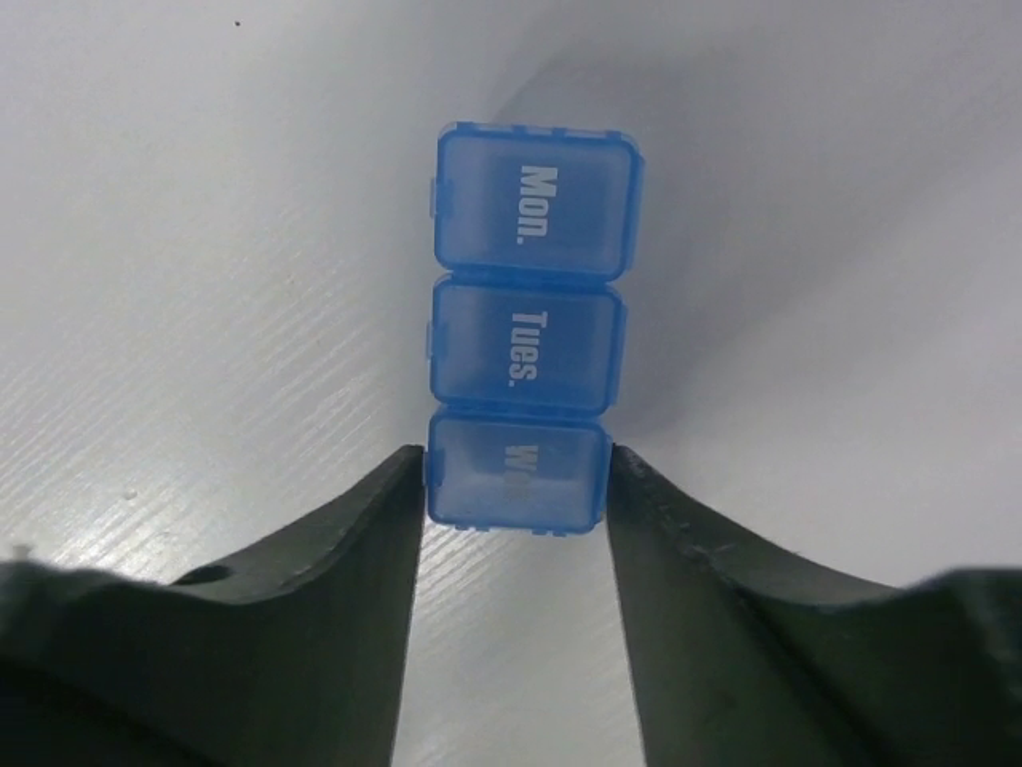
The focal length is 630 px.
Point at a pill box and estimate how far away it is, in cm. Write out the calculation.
Position in the image: (499, 472)
Edge pixels: (425, 465), (605, 482)
Size in the image = sqrt((605 - 425)^2 + (482 - 465)^2) = 181 px
Physical size ≈ 4.0 cm
Depth = focal length * physical size / size in the image = 630 * 4.0 / 181 = 13.9 cm
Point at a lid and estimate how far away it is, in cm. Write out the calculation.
Position in the image: (527, 350)
Edge pixels: (432, 341), (621, 353)
Size in the image = sqrt((621 - 432)^2 + (353 - 341)^2) = 189 px
Physical size ≈ 4.0 cm
Depth = focal length * physical size / size in the image = 630 * 4.0 / 189 = 13.3 cm
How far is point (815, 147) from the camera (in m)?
0.139
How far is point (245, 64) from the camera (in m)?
0.139
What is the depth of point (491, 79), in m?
0.138
